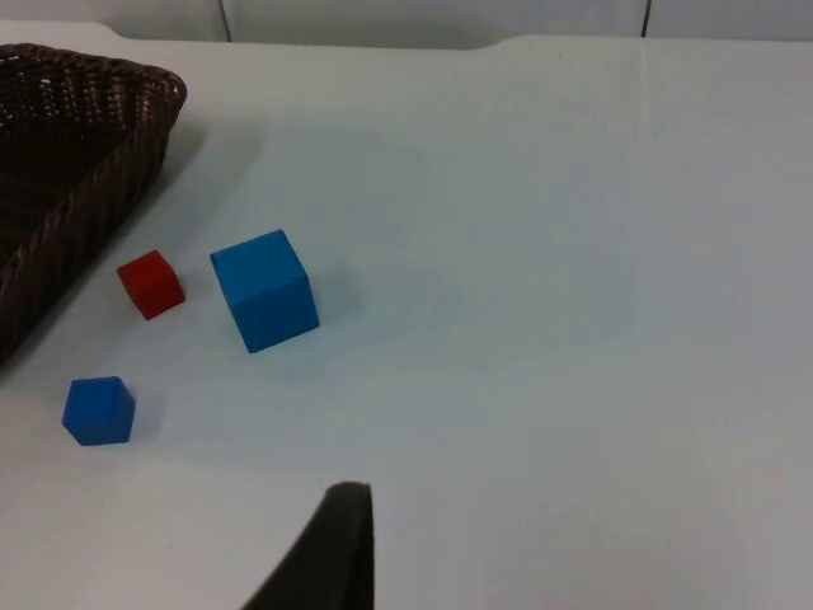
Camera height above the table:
38.4 cm
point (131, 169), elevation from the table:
4.5 cm
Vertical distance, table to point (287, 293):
4.0 cm
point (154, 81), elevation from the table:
6.7 cm
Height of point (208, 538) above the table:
0.0 cm
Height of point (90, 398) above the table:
2.7 cm
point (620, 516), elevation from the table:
0.0 cm
